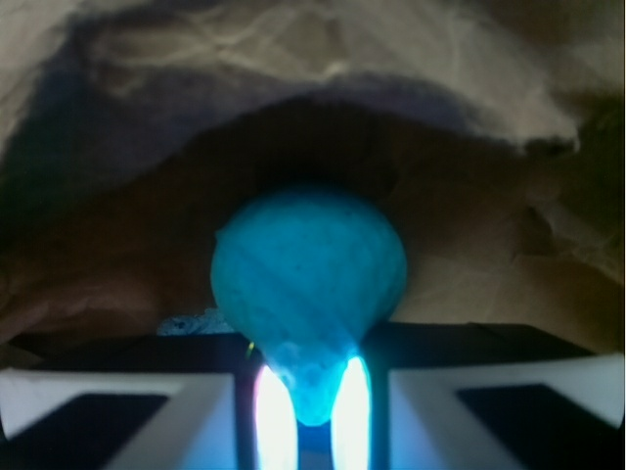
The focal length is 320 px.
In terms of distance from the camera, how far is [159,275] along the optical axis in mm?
87

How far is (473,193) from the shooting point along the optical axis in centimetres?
7.4

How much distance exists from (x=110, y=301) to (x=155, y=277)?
0.018 metres

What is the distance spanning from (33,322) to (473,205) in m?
0.129

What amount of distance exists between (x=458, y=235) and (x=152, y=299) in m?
0.085

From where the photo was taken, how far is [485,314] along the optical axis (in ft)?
0.291

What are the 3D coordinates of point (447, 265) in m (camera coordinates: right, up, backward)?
(0.040, -0.007, -0.085)

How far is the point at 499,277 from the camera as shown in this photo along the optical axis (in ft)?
0.276

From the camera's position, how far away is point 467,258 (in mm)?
83

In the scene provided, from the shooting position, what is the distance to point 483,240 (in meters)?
0.080

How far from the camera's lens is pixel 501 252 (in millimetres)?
81

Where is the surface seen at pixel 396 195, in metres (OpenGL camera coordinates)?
(0.024, 0.011, -0.077)

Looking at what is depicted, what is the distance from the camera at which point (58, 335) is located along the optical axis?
9.8 centimetres

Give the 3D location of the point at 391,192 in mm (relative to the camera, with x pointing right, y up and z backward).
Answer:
(22, 11, -76)

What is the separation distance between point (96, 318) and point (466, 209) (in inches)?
4.29

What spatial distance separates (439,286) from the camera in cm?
8.7
